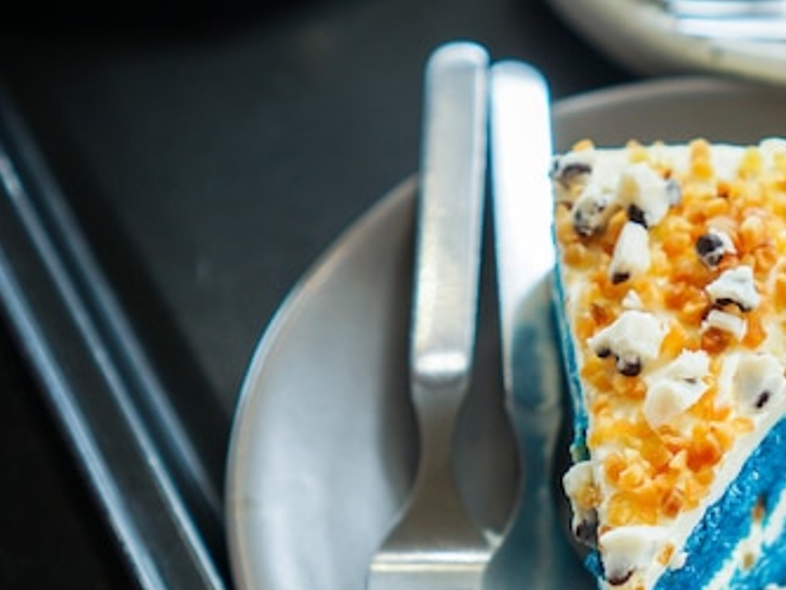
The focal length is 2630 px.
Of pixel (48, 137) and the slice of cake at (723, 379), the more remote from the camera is pixel (48, 137).
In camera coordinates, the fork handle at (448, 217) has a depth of 580 millimeters.
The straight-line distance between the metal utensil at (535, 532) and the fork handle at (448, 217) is 78 millimeters.
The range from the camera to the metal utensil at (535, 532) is 547 millimeters.
